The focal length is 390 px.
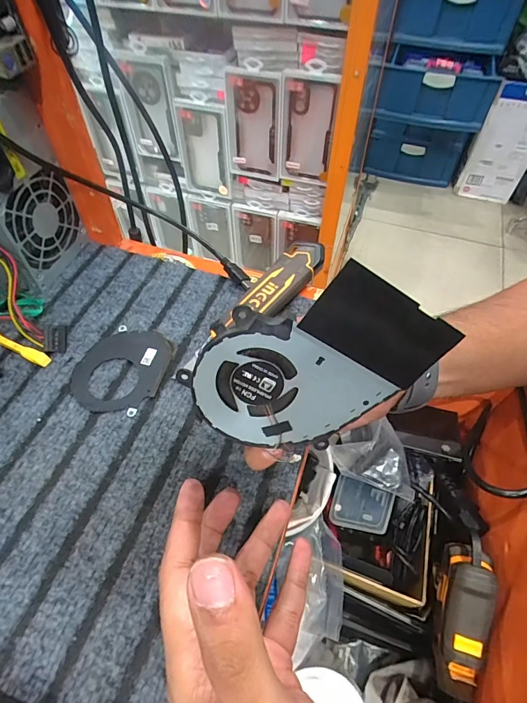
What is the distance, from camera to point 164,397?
12.44 inches

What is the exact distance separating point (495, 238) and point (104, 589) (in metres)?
1.91

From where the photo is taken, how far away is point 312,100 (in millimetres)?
666

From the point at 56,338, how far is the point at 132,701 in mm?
257

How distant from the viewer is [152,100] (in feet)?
2.51

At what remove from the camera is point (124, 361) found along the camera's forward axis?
333 millimetres

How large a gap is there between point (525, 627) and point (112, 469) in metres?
0.30

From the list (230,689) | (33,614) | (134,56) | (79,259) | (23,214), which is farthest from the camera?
(134,56)

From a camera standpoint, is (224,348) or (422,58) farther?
(422,58)

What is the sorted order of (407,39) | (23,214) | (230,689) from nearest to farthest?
(230,689)
(23,214)
(407,39)

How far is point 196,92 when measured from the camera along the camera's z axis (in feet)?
2.38

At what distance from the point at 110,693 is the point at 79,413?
0.18m

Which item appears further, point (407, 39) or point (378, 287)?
point (407, 39)

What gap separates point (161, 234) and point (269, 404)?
3.184ft

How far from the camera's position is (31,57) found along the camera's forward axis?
10.98 inches

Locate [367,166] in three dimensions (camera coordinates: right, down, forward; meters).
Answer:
(0.519, -0.921, 1.958)

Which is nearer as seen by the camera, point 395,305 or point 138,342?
point 395,305

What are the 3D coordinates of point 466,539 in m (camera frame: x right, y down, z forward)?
(0.175, 0.162, 0.339)

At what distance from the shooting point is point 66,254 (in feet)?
1.32

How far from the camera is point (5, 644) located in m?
0.22

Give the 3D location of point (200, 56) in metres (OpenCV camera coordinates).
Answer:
(-0.108, -0.502, 0.670)

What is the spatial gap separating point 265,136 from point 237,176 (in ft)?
0.42

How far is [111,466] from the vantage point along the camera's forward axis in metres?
0.28
